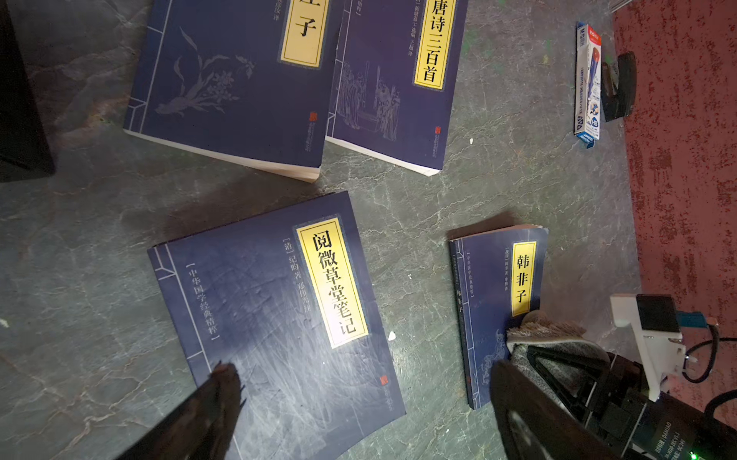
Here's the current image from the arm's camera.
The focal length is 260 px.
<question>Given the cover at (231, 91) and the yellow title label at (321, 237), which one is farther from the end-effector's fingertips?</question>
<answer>The cover.</answer>
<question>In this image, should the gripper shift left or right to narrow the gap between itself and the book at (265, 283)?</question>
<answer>Left.</answer>
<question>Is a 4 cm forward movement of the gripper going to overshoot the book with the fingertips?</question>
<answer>Nope.</answer>
